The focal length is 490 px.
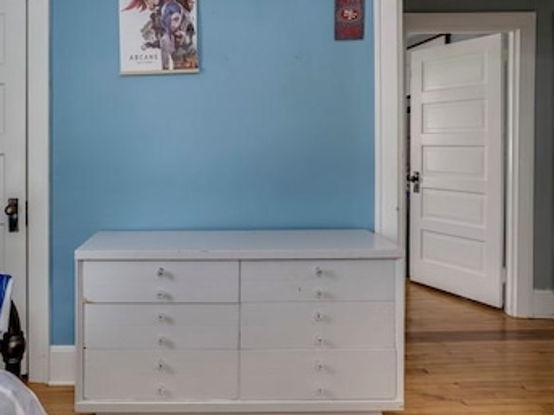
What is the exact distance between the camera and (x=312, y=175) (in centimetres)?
261

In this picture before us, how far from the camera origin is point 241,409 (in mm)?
2185

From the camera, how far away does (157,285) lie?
2.08 meters

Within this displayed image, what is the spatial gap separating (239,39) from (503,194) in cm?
234

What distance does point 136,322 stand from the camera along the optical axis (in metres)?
2.09

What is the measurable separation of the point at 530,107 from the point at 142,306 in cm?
303

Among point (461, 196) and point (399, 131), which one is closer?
point (399, 131)

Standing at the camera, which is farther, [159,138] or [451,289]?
[451,289]

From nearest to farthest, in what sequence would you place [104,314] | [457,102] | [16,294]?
[104,314] < [16,294] < [457,102]

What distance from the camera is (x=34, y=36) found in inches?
89.6

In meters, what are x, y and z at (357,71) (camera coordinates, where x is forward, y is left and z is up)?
(2.57, -0.41, 0.71)

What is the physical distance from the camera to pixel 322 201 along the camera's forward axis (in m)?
2.63

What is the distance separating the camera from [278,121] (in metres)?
2.55

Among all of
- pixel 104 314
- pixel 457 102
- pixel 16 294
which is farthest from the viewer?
pixel 457 102

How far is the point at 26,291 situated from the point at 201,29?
1.63 meters

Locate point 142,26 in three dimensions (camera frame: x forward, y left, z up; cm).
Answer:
(237, 69, 93)

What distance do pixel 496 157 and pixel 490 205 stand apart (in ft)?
1.16

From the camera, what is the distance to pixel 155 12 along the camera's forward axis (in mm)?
2366

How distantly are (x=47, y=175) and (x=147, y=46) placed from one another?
0.85 meters

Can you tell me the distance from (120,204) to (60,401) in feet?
3.25

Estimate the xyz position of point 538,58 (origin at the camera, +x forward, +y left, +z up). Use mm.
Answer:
(3638, -1793, 1056)

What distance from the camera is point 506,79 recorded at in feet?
12.2

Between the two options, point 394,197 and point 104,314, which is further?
point 394,197
